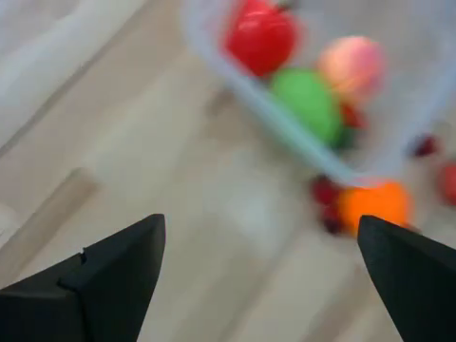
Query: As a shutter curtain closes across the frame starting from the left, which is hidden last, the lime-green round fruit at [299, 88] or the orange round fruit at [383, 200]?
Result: the orange round fruit
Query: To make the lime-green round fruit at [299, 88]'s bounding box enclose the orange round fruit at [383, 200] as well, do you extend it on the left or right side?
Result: right
